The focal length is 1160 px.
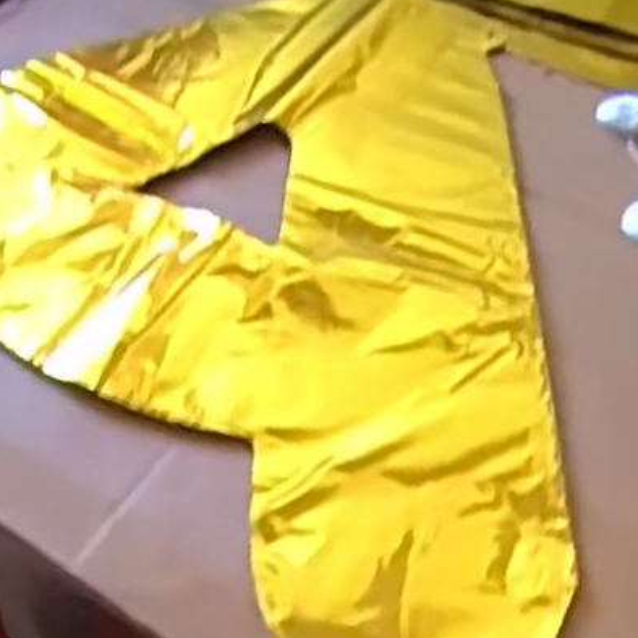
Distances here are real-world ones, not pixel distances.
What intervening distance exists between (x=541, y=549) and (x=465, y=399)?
0.06 meters

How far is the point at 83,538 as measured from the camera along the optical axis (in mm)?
416

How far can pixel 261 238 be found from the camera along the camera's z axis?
496 mm

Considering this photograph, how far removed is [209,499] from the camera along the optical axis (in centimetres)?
42.5

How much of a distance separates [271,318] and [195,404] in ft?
0.17

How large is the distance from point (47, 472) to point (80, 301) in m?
0.08

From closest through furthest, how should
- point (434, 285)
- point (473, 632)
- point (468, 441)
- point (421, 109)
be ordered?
point (473, 632)
point (468, 441)
point (434, 285)
point (421, 109)

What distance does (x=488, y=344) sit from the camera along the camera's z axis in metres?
0.47

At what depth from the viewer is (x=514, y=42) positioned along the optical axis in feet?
1.95

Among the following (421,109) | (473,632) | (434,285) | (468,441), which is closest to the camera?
(473,632)

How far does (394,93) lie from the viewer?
0.55 m

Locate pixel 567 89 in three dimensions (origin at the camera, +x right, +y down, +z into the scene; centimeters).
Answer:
(12.3, -11.3, 57.2)

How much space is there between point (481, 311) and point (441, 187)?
71 mm

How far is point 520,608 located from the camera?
1.320 feet

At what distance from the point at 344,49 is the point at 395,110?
0.05m

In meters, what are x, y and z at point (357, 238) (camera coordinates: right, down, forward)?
(0.016, -0.034, 0.497)

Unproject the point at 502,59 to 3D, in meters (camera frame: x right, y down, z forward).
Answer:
(0.094, -0.132, 0.585)

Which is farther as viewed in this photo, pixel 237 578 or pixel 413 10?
pixel 413 10

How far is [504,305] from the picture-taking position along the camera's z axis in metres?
0.48

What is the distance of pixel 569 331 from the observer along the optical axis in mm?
476

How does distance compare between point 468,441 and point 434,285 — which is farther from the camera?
point 434,285

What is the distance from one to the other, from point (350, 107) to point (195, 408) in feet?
0.59

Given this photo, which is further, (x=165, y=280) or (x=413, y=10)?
(x=413, y=10)
